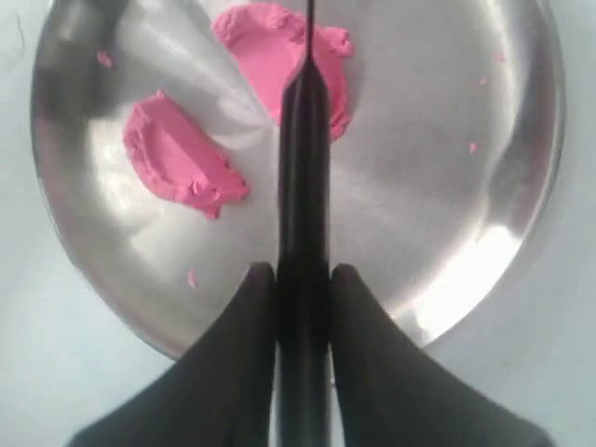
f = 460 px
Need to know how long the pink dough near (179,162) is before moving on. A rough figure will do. Estimated 7 centimetres.
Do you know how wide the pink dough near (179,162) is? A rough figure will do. About 4 centimetres, judging by the image.
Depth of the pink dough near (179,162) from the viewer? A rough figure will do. Around 24 centimetres.
